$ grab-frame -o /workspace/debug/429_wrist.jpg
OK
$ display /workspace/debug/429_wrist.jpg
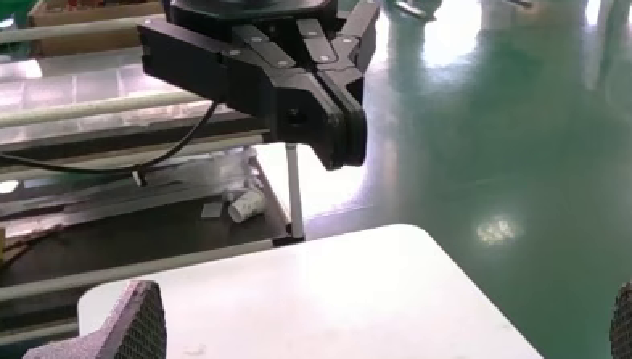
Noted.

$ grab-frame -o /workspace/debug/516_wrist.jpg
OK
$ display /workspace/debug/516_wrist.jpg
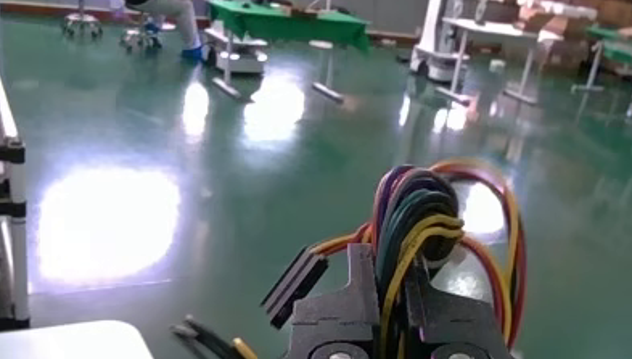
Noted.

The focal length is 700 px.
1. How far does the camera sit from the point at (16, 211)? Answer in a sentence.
The camera is separated from the point at (16, 211) by 1.42 meters.
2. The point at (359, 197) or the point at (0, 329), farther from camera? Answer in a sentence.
Of the pair the point at (359, 197) and the point at (0, 329), the one farther out is the point at (359, 197).
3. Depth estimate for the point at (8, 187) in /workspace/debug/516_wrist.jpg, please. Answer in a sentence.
The distance between the lens and the point at (8, 187) in /workspace/debug/516_wrist.jpg is 1.42 meters.
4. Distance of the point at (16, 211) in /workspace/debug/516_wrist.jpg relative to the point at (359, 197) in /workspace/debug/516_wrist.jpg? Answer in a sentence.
Taking depth into account, the point at (359, 197) in /workspace/debug/516_wrist.jpg and the point at (16, 211) in /workspace/debug/516_wrist.jpg are 2.59 meters apart.
